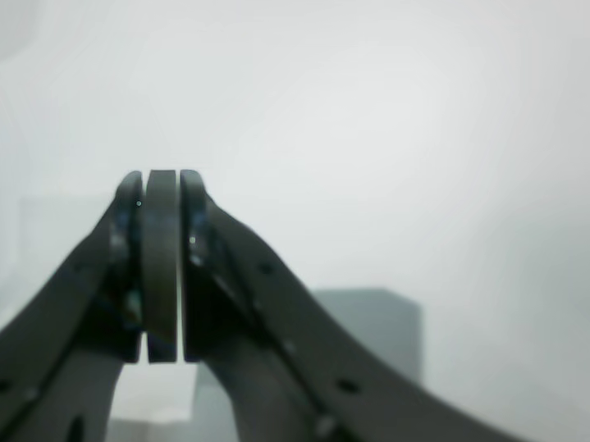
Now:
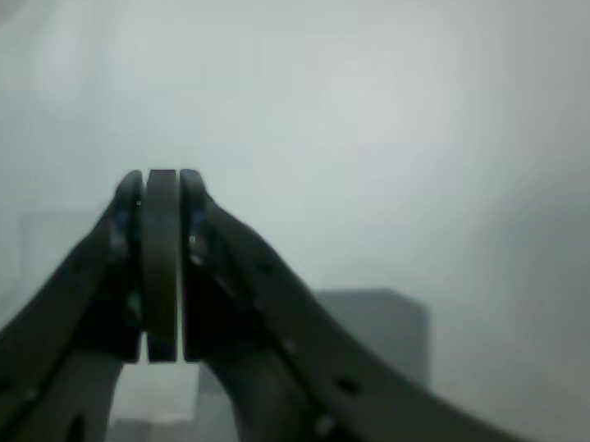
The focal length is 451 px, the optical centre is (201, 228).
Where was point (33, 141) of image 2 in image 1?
[29, 139]
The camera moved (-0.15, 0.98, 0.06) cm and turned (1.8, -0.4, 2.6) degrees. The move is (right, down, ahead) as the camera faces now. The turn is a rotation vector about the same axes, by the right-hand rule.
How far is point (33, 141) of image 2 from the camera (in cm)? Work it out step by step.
Match in image 1: (29, 139)
Lens distortion: small
Corrected for the turn = (29, 139) rotated by (-1.8, 0.4, -2.6) degrees = (30, 162)
Disparity in y = 162 - 141 = 21 px
Pixels from centre = 162 - 228 = -66 px
Depth = (focal length * move down - pixels from centre * move ahead) / disparity = (451 * 0.98 - (-66) * 0.06) / 21 = (441.98 - (-3.96)) / 21 = 445.94 / 21 = 21.2 cm
